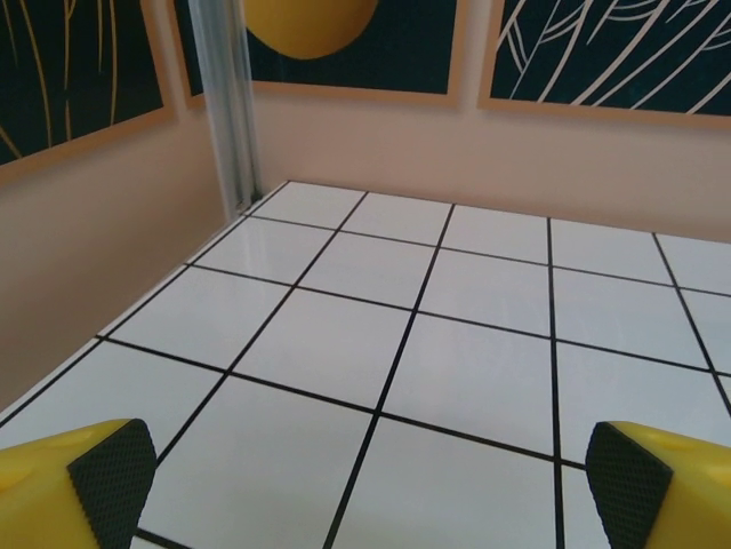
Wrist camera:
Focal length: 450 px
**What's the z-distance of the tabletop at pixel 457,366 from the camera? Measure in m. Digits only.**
0.296

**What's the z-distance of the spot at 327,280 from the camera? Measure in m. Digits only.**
0.378

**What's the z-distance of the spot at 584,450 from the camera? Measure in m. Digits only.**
0.244

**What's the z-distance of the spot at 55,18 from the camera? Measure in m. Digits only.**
0.309

